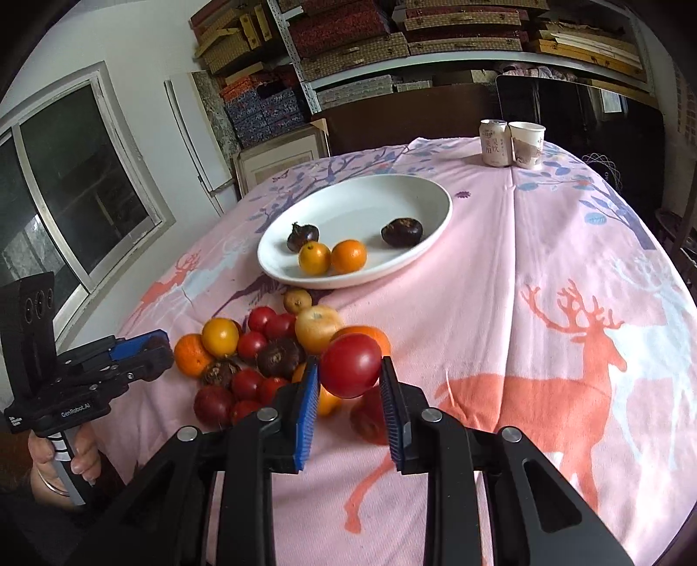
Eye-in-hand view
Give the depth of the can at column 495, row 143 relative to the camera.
15.3 inches
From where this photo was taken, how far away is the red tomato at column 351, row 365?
4.3 inches
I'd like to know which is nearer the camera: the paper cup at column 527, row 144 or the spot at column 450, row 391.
the spot at column 450, row 391
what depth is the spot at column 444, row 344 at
7.8 inches
